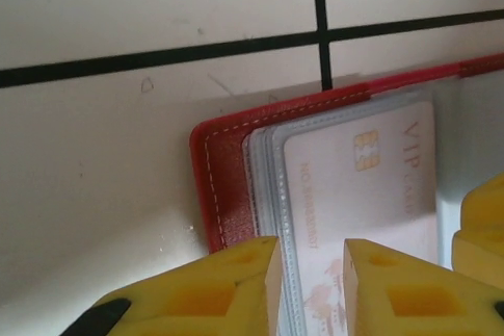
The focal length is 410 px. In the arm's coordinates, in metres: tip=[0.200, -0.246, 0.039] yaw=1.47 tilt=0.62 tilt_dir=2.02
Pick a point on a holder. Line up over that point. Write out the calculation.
Holder: at (226, 178)
Spot straight below the gripper: (269, 221)
Error right in the image: about -0.011 m
Error up in the image: about 0.014 m
Image right, in the arm's axes = (cos(yaw), sin(yaw)) = (cos(1.47), sin(1.47)) = (0.101, 0.995)
Image up, in the arm's axes = (-sin(yaw), cos(yaw)) = (-0.995, 0.101)
Move = error right * image right + error up * image up = -0.011 * (0.101, 0.995) + 0.014 * (-0.995, 0.101) = (-0.015, -0.010) m
Target = tip + move = (0.200, -0.246) + (-0.015, -0.010) = (0.185, -0.256) m
Length of the move = sqrt((-0.015)^2 + (-0.010)^2) = 0.018 m
Lined up to begin with (within 0.02 m)? 0.018 < 0.02, so yes
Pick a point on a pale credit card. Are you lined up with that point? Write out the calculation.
Pale credit card: at (361, 188)
Spot straight below the gripper: (269, 221)
Error right in the image: about 0.030 m
Error up in the image: about 0.004 m
Image right, in the arm's axes = (cos(yaw), sin(yaw)) = (cos(1.47), sin(1.47)) = (0.101, 0.995)
Image up, in the arm's axes = (-sin(yaw), cos(yaw)) = (-0.995, 0.101)
Move = error right * image right + error up * image up = 0.030 * (0.101, 0.995) + 0.004 * (-0.995, 0.101) = (-0.001, 0.030) m
Target = tip + move = (0.200, -0.246) + (-0.001, 0.030) = (0.199, -0.216) m
Length of the move = sqrt((-0.001)^2 + 0.030^2) = 0.030 m
Lined up (within 0.02 m)? 0.030 >= 0.02, so no
